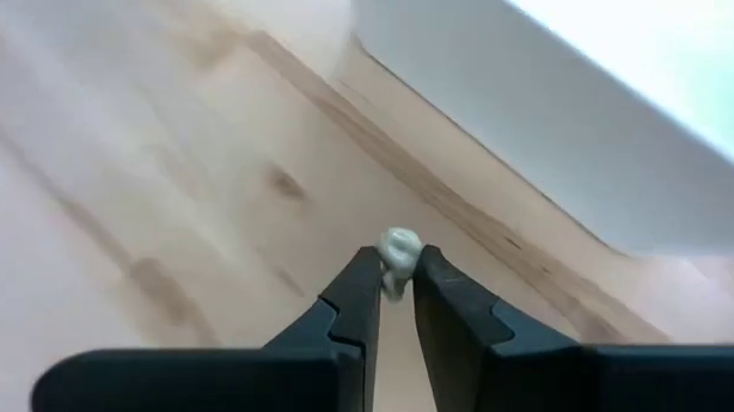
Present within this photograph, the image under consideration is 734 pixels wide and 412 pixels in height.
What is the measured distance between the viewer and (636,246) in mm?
148

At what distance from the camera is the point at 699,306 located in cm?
15.7

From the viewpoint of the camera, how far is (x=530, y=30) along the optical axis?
0.328 ft

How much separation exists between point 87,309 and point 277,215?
0.085 meters

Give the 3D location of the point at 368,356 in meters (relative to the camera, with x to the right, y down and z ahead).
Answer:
(0.000, 0.024, 0.063)

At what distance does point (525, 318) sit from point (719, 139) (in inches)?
2.66

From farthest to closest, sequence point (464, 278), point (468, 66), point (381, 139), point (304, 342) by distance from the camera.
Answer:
1. point (381, 139)
2. point (468, 66)
3. point (464, 278)
4. point (304, 342)

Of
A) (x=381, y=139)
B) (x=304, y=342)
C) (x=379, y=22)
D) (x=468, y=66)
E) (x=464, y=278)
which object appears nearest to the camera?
(x=304, y=342)

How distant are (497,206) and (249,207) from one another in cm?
10.8

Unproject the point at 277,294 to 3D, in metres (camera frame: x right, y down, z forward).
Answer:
(-0.036, 0.036, 0.158)

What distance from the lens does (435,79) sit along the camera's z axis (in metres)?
0.158

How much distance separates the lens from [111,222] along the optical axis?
6.53 inches

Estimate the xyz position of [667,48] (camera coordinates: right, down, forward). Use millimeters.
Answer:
(143, -75, 182)

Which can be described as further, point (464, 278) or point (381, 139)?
point (381, 139)

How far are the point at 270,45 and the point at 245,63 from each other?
0.015 meters

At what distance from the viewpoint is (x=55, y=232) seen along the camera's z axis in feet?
0.540

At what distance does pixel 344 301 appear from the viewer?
2.88 inches

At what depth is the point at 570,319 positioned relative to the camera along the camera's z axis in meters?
0.156

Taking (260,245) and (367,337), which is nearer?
(367,337)

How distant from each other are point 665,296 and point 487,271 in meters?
0.074

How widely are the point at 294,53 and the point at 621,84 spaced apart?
142 millimetres

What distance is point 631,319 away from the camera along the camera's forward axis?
6.15 inches

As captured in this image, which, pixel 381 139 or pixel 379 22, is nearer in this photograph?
pixel 379 22
